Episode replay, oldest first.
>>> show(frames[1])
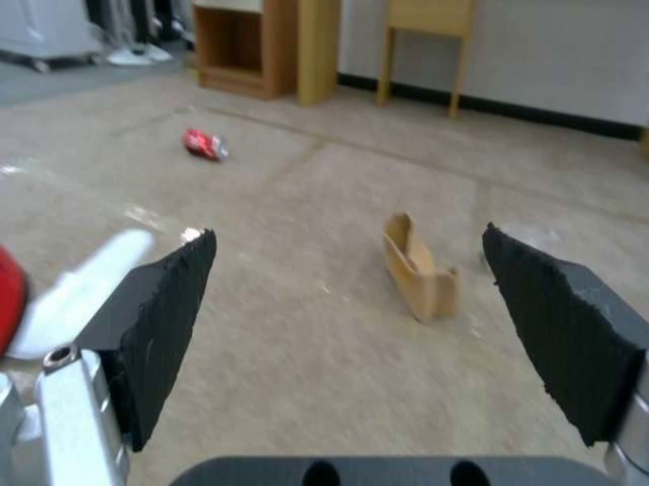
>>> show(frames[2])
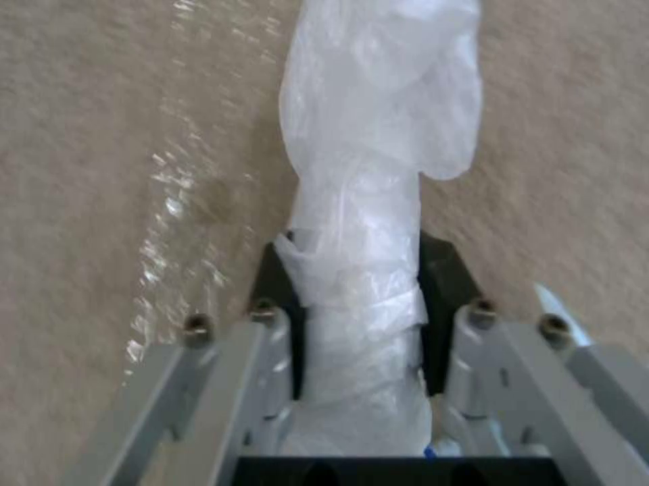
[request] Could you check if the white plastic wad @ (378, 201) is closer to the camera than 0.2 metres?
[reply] Yes.
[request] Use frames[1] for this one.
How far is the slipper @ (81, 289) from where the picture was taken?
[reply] 0.548 metres or so.
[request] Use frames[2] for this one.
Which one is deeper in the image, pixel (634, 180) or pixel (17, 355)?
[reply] Pixel (634, 180) is the farther one.
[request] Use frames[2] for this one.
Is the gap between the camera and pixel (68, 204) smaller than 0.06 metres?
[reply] No.
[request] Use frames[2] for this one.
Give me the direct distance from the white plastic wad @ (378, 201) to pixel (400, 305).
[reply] Looks like 0.025 metres.
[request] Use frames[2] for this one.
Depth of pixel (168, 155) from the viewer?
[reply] 0.139 metres from the camera.
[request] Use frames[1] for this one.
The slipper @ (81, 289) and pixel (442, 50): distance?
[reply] About 1.552 metres, straight-line.
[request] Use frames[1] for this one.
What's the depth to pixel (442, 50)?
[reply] Maybe 1.527 metres.
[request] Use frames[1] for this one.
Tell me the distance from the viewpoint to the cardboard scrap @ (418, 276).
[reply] Approximately 0.520 metres.
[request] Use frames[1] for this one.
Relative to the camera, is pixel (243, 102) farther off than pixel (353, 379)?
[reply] Yes.
